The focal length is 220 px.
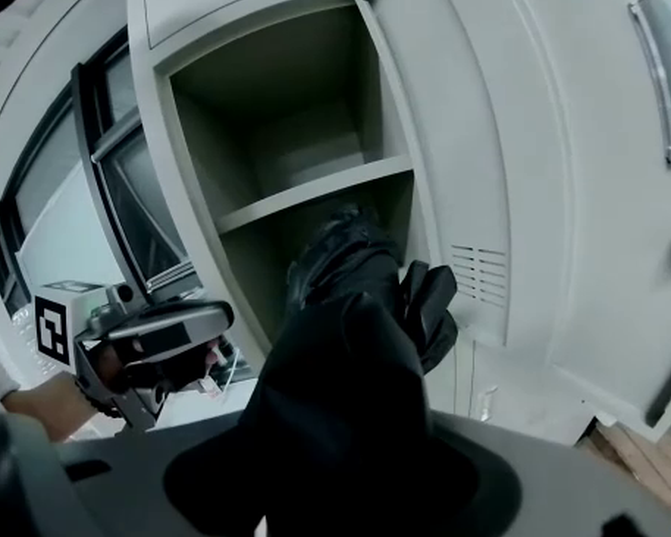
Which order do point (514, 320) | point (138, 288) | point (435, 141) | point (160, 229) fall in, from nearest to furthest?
point (514, 320) < point (435, 141) < point (138, 288) < point (160, 229)

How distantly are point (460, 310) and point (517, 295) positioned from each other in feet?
0.311

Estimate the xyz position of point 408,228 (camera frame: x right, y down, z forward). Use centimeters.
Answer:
(12.9, -7.3, 38.0)

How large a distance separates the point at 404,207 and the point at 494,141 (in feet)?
0.758

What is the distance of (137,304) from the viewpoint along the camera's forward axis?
186 millimetres

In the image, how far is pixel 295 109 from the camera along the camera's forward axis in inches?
21.47

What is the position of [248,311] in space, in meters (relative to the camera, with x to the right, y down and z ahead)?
(-0.116, 0.056, 0.280)

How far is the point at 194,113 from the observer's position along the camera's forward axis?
11.91 inches

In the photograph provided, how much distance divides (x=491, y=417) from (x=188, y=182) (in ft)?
2.084

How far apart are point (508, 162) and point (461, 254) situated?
0.365ft

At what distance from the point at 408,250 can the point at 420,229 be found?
104mm

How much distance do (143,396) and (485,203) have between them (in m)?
0.356

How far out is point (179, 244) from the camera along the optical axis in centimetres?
117.6

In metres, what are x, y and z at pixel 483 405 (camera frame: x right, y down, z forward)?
(0.279, 0.249, 0.318)

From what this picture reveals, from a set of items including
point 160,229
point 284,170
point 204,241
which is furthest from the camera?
point 160,229

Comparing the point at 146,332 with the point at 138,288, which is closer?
the point at 146,332

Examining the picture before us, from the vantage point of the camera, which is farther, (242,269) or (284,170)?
(284,170)

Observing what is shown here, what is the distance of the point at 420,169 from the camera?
220mm

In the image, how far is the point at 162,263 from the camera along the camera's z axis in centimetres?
113.5

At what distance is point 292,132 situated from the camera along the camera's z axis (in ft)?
1.900

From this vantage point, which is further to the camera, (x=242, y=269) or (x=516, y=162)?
(x=242, y=269)

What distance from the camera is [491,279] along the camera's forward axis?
0.190 m

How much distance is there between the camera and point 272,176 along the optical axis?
611mm
